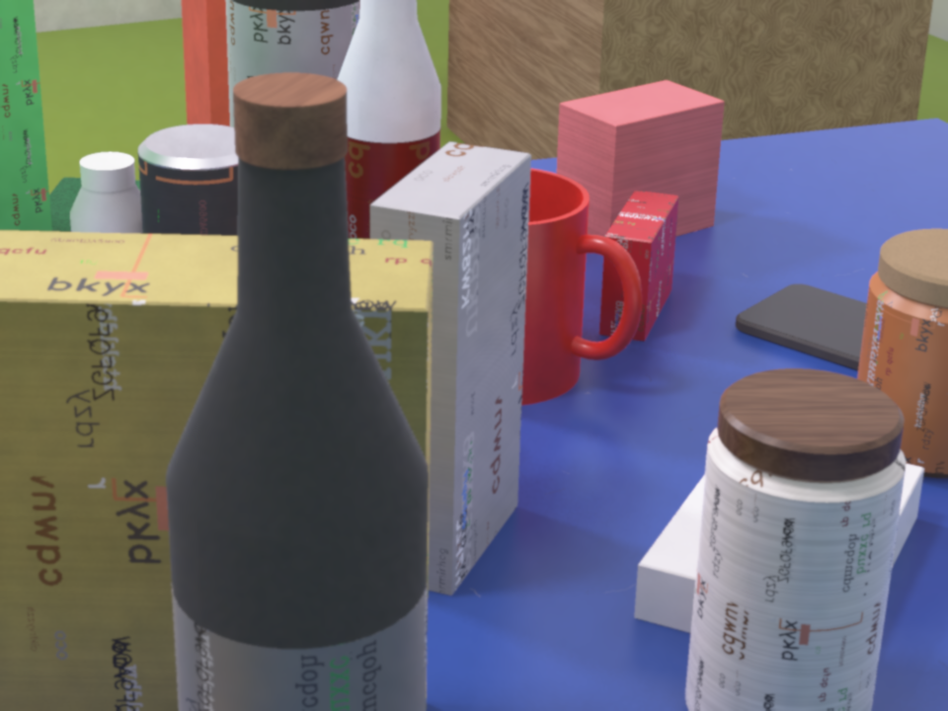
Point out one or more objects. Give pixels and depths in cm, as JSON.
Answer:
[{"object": "jar", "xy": [795, 544], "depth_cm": 66.1}, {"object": "bottle", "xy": [297, 452], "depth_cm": 49.5}]

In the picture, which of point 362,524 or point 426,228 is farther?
point 426,228

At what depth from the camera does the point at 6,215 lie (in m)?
1.00

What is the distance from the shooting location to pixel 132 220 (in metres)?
1.02

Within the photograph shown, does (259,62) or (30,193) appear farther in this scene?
(259,62)

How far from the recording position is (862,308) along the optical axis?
1.09 meters

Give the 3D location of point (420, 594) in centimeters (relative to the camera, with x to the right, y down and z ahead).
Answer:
(-1.6, 7.0, 53.5)

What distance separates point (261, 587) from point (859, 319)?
0.65 metres

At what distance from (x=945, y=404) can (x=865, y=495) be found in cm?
25.7

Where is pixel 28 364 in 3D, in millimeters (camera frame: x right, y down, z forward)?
(-149, 3, 607)

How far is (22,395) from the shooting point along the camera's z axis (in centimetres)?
61.2

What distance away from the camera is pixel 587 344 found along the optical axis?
986 mm

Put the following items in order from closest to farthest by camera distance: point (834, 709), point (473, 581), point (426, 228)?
point (834, 709), point (426, 228), point (473, 581)

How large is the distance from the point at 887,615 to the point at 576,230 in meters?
0.27

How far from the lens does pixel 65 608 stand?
649mm

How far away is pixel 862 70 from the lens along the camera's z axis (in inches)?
114.53

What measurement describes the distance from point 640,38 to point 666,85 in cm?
156.0

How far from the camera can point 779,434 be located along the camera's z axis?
65.6cm
